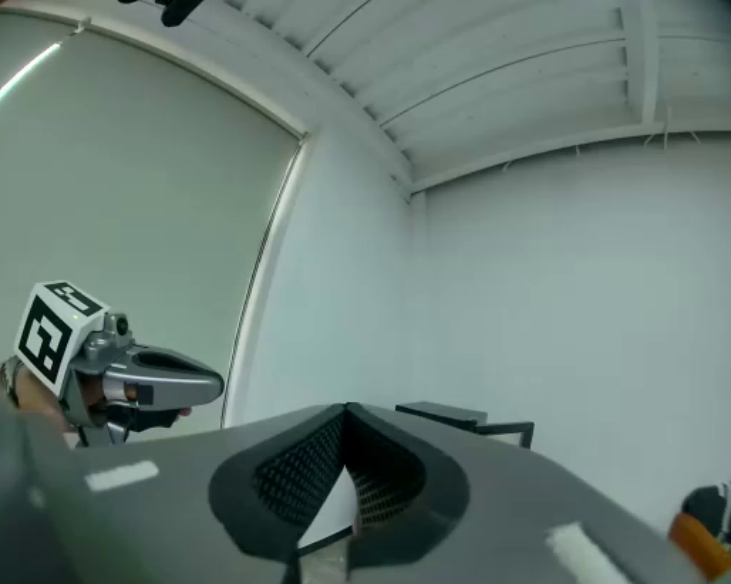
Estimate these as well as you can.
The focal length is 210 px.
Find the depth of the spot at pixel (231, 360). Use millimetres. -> Approximately 832 mm.
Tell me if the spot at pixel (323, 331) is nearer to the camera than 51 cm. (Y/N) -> N.
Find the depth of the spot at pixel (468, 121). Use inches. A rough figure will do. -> Approximately 50 in.
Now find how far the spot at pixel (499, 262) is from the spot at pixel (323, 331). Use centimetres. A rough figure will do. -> Approximately 116 cm.
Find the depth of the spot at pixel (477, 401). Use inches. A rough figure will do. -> Approximately 43 in.
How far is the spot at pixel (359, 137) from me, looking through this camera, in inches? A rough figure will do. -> Approximately 54 in.
